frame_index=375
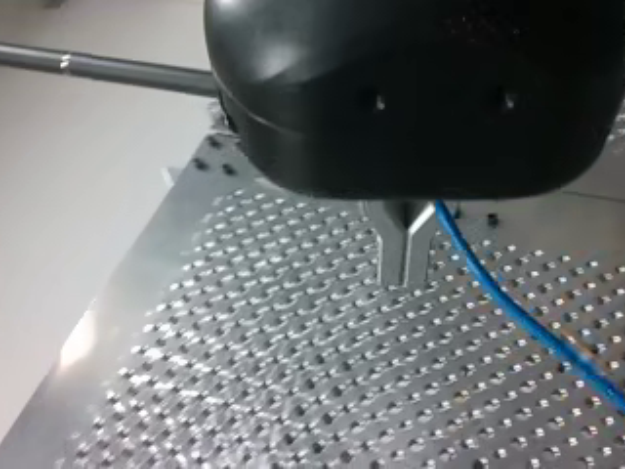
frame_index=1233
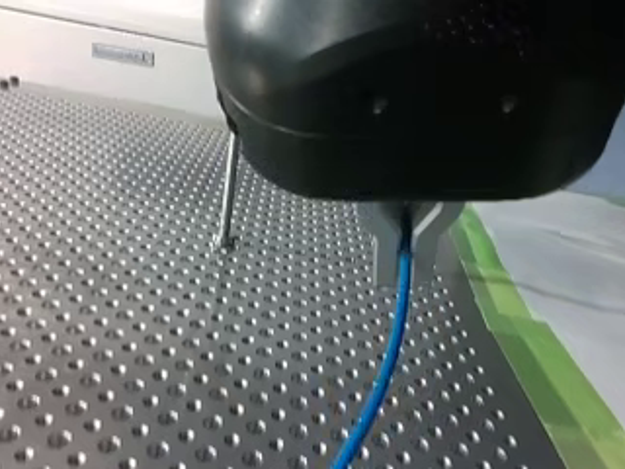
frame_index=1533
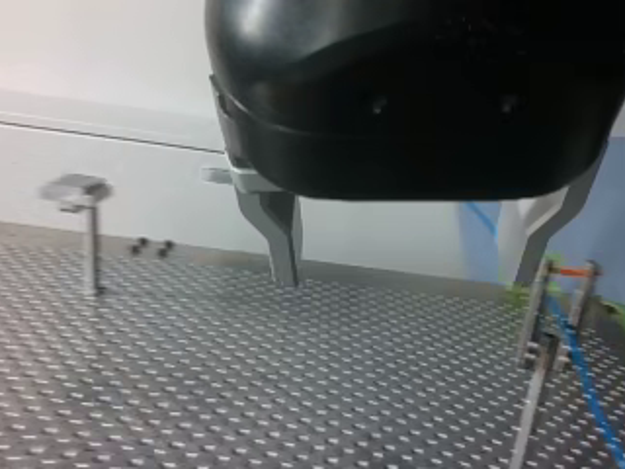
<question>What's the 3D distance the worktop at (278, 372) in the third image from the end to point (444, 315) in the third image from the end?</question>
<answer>Approximately 13 cm.</answer>
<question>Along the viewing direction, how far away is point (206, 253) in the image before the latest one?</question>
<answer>The camera is 44 cm from point (206, 253) in the image before the latest one.</answer>
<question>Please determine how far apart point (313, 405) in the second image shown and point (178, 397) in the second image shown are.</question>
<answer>Roughly 7 cm.</answer>
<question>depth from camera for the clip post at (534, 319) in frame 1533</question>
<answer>That's 31 cm.</answer>
